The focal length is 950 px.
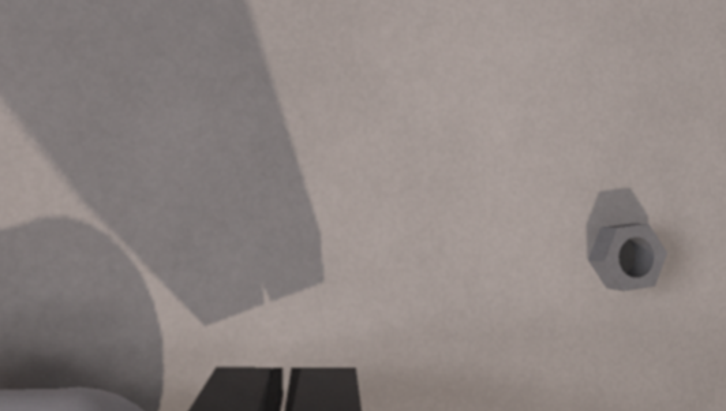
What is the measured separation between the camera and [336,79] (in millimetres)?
135

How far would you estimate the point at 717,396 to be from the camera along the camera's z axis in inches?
6.04

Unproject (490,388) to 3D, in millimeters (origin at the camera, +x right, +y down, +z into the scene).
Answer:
(19, 27, 142)

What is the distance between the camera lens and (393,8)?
0.137 metres

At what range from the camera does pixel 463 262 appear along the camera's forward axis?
140mm

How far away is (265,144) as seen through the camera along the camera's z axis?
132 mm

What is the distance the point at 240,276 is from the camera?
131 millimetres

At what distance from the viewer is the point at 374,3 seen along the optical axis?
13.6 centimetres

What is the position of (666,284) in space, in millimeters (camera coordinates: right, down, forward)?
(48, 13, 151)

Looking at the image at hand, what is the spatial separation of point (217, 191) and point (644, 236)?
0.065m

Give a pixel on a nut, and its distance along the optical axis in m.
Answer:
[644, 257], 0.146 m

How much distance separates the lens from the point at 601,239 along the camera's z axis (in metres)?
0.145
